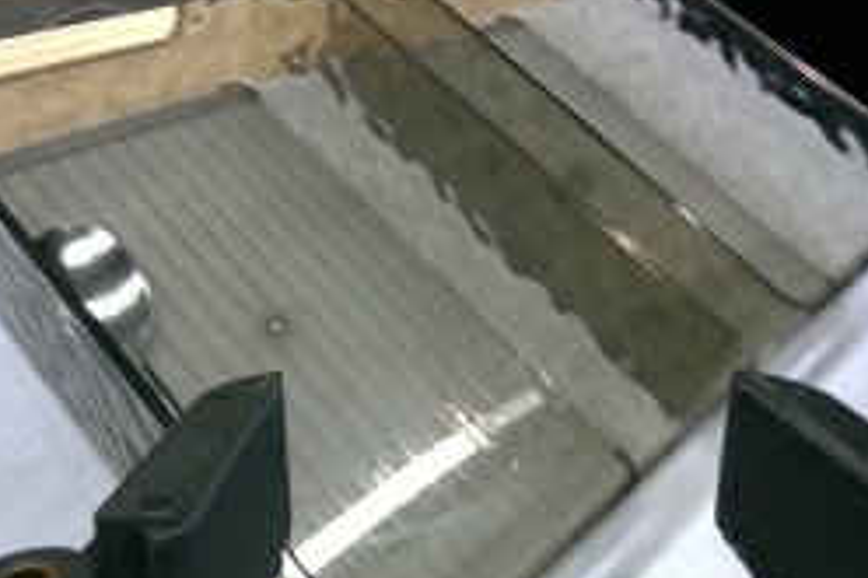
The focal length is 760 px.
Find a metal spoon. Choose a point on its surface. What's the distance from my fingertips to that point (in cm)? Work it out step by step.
Where the fingertips would meet: pixel (512, 422), depth: about 11.4 cm
Metal spoon: pixel (99, 278), depth: about 24.7 cm
Ahead = object depth - fingertip depth = 24.7 - 11.4 = 13.3 cm
Right of the fingertips: about -12.3 cm
Down from the fingertips: about -3.8 cm
Straight-line distance = sqrt(ahead^2 + right^2 + down^2) = sqrt(13.3^2 + (-12.3)^2 + (-3.8)^2) = 18.5 cm
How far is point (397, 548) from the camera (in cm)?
24.4
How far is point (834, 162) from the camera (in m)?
0.365
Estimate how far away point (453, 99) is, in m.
0.270
